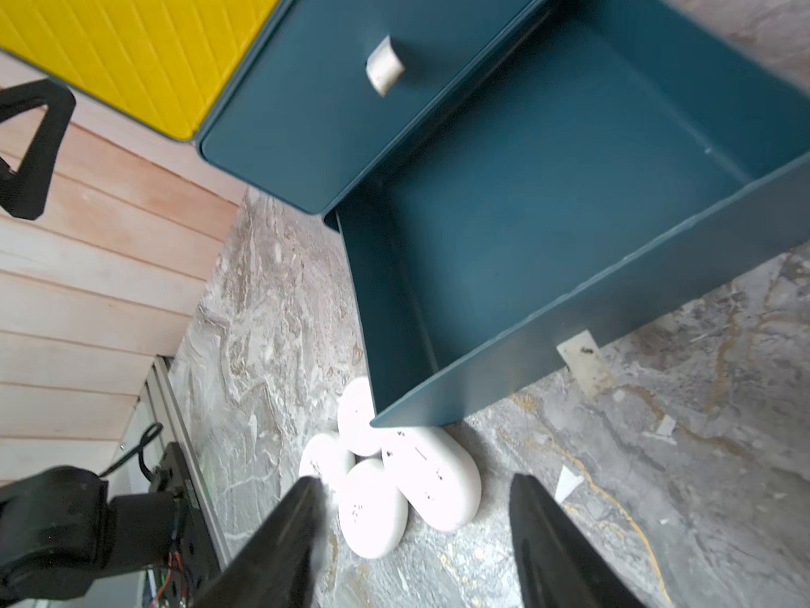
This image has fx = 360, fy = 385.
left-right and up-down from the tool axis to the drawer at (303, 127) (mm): left 57, up 76
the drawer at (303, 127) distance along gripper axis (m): 0.122
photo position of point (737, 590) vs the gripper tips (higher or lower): lower
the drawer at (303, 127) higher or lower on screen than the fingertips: higher
